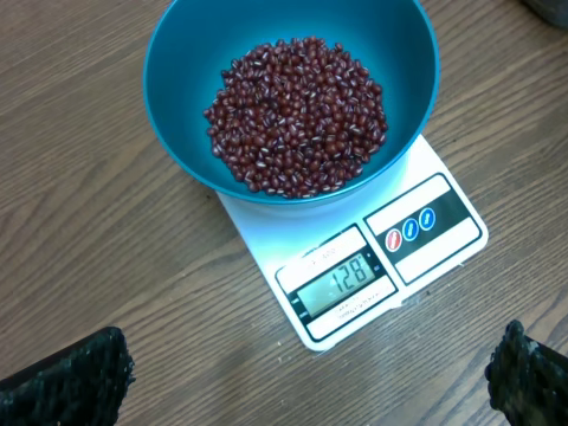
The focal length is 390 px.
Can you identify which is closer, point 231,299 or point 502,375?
point 502,375

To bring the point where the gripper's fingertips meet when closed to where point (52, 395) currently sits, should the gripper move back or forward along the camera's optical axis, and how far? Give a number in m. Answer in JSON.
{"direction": "back", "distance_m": 0.022}

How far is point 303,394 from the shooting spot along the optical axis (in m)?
0.261

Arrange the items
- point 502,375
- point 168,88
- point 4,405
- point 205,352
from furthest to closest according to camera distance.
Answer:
point 205,352 > point 168,88 > point 502,375 > point 4,405

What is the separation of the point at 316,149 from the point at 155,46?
11.4cm

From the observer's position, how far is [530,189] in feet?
0.914

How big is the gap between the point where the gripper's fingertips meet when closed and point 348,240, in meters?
0.176

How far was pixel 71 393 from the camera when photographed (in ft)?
0.257

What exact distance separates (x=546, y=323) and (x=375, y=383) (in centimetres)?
12.7

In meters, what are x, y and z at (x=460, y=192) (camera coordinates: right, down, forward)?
(0.127, -0.015, 0.266)

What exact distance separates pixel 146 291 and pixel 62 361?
229 millimetres

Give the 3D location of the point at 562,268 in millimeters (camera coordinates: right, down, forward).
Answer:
(202, 40, 261)

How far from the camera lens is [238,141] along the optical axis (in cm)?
26.2

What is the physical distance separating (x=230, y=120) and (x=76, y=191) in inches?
5.93

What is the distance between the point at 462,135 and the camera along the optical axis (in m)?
0.298

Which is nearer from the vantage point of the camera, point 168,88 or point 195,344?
point 168,88

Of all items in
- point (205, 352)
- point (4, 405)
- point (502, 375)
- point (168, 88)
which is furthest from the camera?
point (205, 352)

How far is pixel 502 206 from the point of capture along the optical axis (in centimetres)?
27.8

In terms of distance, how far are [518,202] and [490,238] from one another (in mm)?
37

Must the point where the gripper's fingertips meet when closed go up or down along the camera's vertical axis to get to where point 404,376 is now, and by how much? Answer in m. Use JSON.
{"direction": "down", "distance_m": 0.078}

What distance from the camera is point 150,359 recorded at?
0.923ft

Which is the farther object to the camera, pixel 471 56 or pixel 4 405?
pixel 471 56

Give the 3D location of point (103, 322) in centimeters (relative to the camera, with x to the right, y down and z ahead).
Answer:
(-13.2, 8.1, 29.3)

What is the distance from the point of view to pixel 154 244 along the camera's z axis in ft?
1.002

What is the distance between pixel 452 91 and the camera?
1.014ft

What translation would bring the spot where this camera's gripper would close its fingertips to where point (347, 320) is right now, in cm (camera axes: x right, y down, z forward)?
(3.5, 3.8, 16.2)

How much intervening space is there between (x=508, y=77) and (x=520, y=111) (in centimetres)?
3.3
